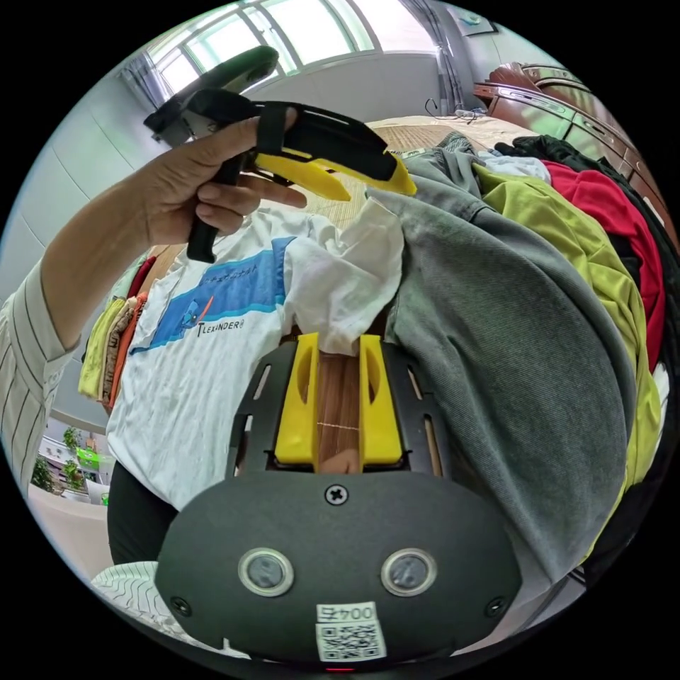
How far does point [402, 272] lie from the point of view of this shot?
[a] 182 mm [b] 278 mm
a
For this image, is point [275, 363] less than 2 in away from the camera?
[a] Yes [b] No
b
